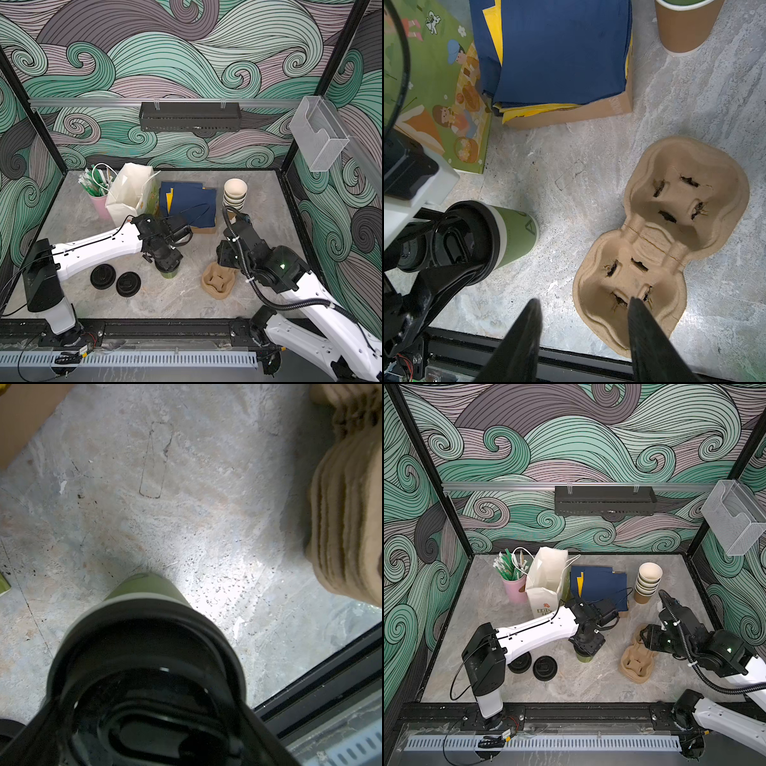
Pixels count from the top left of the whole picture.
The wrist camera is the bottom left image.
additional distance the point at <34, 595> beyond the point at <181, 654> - 105 millimeters.
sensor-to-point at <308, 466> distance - 204 millimeters.
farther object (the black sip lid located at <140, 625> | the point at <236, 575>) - The point at <236, 575>.
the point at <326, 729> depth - 264 millimeters.
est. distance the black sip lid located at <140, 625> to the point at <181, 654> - 19 millimeters.
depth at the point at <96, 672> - 68 millimeters.
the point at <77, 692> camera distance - 67 millimeters.
